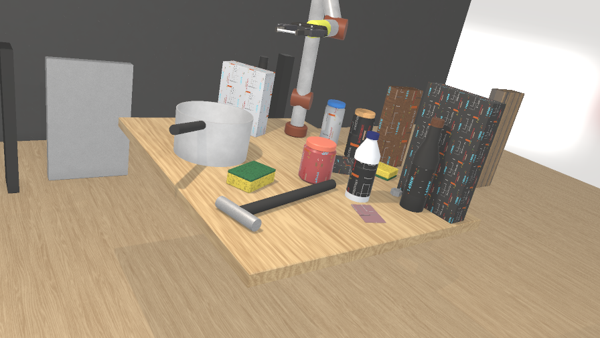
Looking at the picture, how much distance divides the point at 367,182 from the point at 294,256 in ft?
1.106

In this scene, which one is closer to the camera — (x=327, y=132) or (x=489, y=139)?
(x=489, y=139)

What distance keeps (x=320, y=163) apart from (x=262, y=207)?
0.793 ft

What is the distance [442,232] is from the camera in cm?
102.7

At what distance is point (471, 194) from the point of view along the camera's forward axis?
105.1cm

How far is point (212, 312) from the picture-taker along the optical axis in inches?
71.10

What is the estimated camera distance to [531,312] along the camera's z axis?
2.245 meters

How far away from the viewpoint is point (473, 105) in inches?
38.77

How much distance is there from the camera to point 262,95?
4.375 ft

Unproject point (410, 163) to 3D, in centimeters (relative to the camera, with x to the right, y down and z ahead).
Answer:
(28.6, -1.3, 113.8)

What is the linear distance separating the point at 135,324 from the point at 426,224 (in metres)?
1.214

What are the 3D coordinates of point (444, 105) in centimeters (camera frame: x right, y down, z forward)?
(34.4, -15.1, 104.4)

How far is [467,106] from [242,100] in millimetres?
679

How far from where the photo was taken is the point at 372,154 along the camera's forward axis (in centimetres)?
102.7

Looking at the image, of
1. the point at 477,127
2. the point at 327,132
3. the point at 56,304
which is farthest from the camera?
the point at 56,304

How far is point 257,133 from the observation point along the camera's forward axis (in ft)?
4.537

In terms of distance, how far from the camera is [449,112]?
1.034 metres

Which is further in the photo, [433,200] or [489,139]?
[433,200]

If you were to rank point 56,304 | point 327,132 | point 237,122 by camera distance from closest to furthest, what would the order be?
point 237,122 < point 327,132 < point 56,304

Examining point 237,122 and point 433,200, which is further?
point 237,122

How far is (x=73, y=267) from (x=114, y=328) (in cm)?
43.2

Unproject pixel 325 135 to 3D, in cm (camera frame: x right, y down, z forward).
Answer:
(8.4, -11.1, 143.0)

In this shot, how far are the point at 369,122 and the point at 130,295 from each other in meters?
1.227
